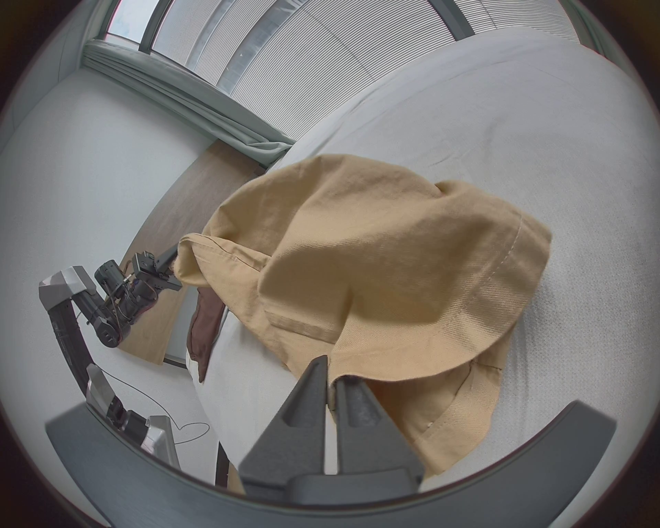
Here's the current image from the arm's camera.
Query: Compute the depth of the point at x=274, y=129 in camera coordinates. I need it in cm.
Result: Roughly 100.9 cm.
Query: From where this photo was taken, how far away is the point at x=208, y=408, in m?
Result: Looks like 0.299 m.
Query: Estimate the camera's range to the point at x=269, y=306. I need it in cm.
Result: Approximately 13.2 cm.
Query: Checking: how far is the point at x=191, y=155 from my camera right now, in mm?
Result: Around 929 mm.
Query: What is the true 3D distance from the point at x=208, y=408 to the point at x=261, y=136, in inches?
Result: ~56.8 in
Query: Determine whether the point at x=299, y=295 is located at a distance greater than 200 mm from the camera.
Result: No
